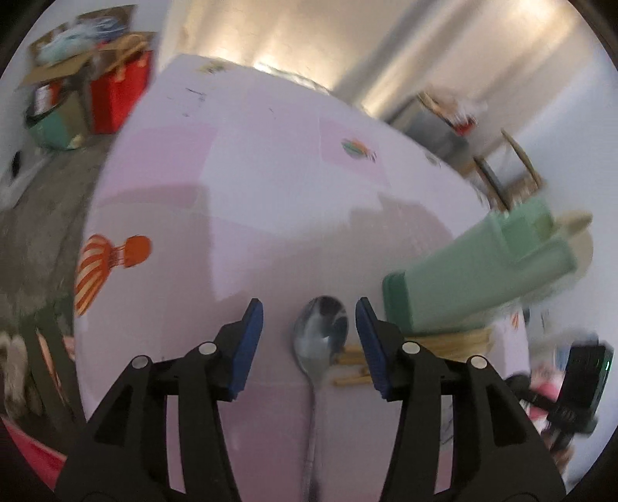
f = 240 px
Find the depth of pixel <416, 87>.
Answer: ~1148 millimeters
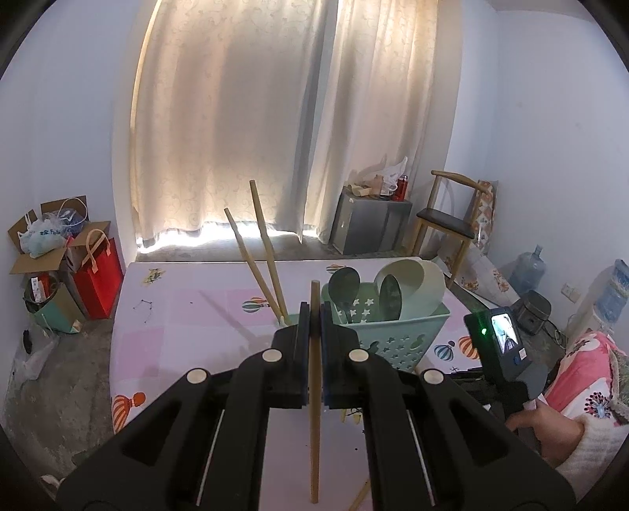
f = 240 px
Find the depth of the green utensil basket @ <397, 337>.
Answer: ~226 millimeters
